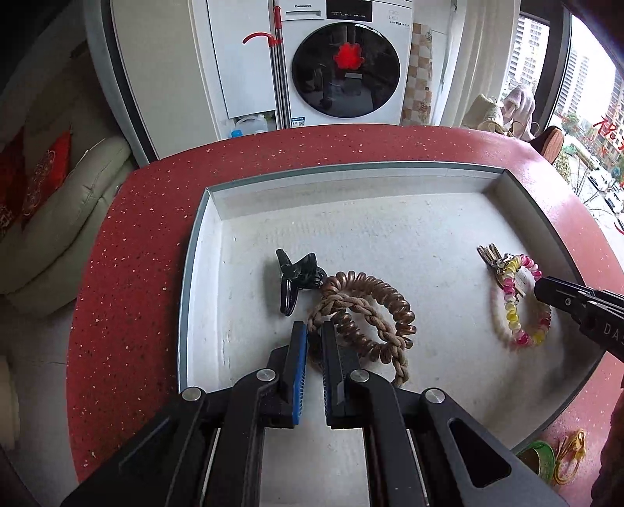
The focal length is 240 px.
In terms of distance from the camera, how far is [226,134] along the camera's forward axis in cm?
85.3

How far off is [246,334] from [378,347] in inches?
3.00

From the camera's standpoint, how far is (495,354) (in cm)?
11.7

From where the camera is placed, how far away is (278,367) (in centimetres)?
8.7

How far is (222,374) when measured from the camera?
122 millimetres

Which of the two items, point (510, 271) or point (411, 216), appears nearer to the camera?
point (510, 271)

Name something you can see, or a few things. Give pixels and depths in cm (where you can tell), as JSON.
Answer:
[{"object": "green bangle", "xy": [540, 462]}, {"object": "shallow grey tray", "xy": [351, 183], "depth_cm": 18.0}, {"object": "washing machine", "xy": [345, 66], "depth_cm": 77.0}, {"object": "copper spiral hair tie", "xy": [374, 308]}, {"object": "yellow cord", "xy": [571, 454]}, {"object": "sofa", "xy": [59, 203]}]

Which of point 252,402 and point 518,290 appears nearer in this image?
point 252,402

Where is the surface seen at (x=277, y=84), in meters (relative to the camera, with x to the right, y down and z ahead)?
(-0.131, -0.645, 0.665)

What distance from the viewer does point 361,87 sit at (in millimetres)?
862

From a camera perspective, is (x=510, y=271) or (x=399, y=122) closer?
(x=510, y=271)

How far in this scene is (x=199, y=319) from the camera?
0.402 feet

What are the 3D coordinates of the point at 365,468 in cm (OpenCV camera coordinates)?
(2.7, 10.6, 9.1)

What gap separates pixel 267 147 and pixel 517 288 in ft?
0.958

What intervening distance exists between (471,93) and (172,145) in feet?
4.200

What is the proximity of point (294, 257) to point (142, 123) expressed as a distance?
87.1cm

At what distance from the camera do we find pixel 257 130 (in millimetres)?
966

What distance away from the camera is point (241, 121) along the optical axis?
37.36 inches
